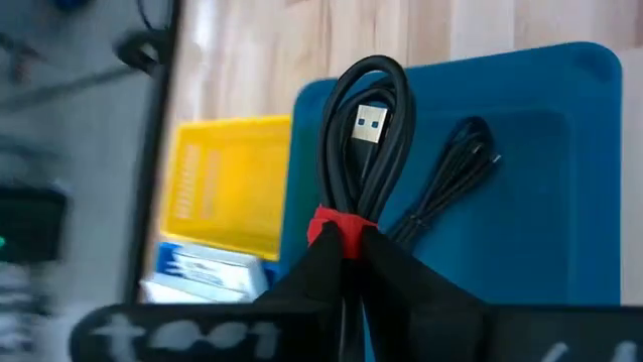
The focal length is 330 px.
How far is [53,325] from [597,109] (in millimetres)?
3484

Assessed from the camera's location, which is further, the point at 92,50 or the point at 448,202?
the point at 92,50

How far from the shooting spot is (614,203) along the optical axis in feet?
0.50

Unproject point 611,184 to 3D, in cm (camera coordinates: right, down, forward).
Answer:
(14.0, 0.1, 15.5)

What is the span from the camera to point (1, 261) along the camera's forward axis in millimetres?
2299

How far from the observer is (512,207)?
0.22 metres

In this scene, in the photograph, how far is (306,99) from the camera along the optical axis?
248mm

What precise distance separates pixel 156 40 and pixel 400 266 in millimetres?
516

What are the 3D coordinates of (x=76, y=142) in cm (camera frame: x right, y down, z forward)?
(-214.1, -33.4, 283.9)

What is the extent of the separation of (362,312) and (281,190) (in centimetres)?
23.9

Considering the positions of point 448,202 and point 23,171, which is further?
point 23,171

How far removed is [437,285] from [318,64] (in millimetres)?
302

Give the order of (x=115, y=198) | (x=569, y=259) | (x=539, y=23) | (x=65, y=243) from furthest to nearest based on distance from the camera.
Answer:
(x=65, y=243) > (x=115, y=198) > (x=539, y=23) > (x=569, y=259)

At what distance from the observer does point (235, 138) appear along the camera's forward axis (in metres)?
0.33

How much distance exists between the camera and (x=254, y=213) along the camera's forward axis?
1.104 ft

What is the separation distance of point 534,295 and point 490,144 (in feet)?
0.34

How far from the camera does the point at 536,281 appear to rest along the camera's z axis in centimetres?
20.7

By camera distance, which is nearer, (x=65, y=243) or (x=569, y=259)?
(x=569, y=259)

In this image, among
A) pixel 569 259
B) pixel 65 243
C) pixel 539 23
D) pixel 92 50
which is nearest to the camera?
pixel 569 259

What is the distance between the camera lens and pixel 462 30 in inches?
10.28

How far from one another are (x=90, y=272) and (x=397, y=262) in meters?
2.98

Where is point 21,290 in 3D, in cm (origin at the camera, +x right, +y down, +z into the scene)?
(-247.8, 90.9, 268.3)

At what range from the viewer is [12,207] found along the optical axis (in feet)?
7.72
